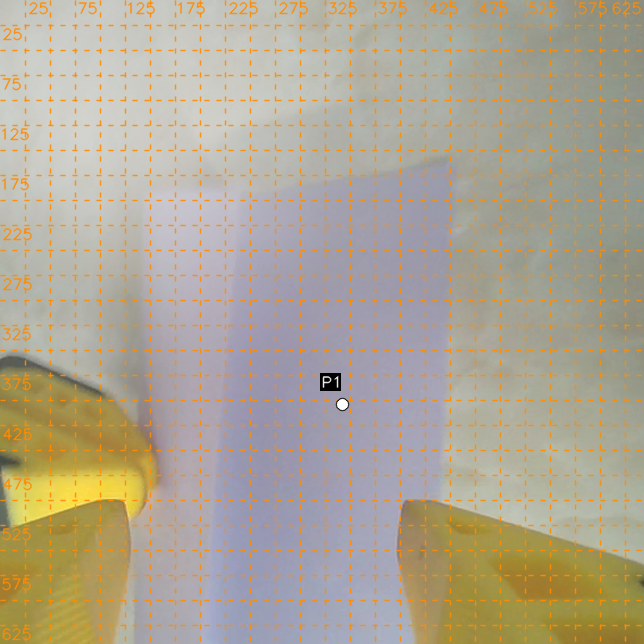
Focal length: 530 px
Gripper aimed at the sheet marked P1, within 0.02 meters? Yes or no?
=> no
